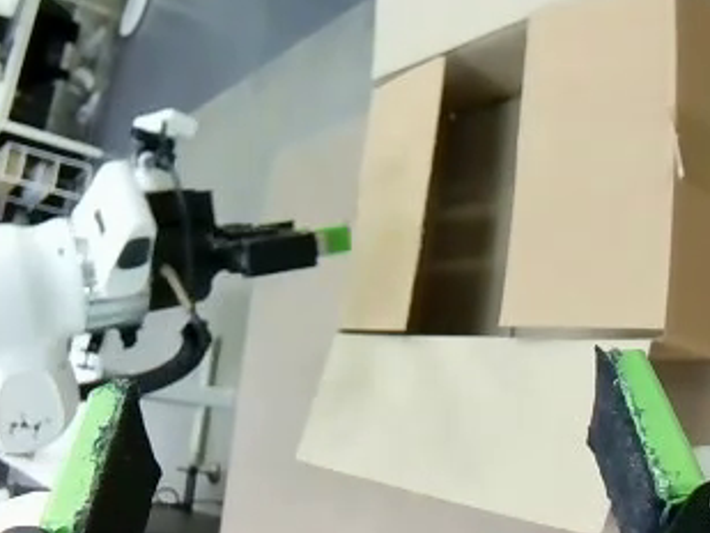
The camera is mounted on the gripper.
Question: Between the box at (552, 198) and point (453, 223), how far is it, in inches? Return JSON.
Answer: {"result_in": 10.0}

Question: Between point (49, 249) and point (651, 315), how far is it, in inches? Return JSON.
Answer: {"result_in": 15.6}

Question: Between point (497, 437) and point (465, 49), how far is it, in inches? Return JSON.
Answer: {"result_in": 12.8}

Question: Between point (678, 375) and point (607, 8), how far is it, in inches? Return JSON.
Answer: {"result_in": 10.6}

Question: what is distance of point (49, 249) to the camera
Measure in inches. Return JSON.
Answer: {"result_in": 21.6}

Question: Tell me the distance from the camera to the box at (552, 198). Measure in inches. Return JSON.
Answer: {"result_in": 22.3}

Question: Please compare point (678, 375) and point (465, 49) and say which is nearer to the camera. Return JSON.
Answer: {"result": "point (678, 375)"}

